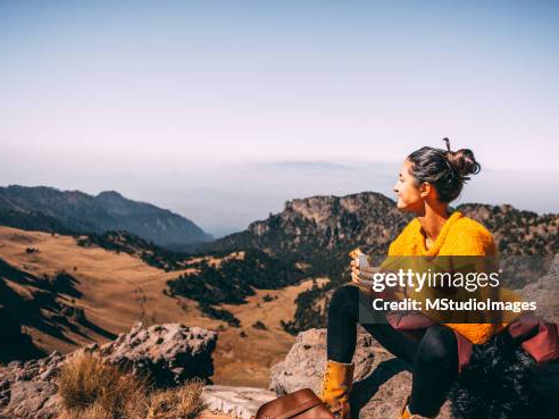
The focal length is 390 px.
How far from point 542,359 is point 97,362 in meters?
5.48

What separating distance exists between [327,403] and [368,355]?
52.7 inches

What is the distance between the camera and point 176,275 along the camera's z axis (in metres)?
50.1

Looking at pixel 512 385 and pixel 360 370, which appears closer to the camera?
pixel 512 385

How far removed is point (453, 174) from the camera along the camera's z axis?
3221mm

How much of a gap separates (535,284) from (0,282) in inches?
1044

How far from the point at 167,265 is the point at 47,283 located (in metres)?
26.2

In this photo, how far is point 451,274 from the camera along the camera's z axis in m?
3.02

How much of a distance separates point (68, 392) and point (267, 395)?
2.63 m

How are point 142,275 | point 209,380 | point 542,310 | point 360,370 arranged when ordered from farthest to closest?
point 142,275 → point 209,380 → point 542,310 → point 360,370

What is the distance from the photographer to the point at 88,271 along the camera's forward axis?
1633 inches

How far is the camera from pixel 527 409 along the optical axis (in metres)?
3.34

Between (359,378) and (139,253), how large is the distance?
64051 millimetres

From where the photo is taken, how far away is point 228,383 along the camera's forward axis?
13010mm

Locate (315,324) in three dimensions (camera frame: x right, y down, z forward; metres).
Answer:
(3.74, 11.92, 40.66)

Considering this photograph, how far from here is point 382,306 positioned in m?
3.55

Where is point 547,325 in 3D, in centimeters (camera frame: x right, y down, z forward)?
(206, 90, 295)

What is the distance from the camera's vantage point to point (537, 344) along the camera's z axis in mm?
2935

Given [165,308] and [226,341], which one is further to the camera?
[165,308]

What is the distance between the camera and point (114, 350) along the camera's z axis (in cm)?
767

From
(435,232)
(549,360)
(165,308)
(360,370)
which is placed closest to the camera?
(549,360)

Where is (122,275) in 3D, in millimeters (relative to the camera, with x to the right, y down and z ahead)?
(-17481, 7377, 44727)

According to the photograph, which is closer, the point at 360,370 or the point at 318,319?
the point at 360,370
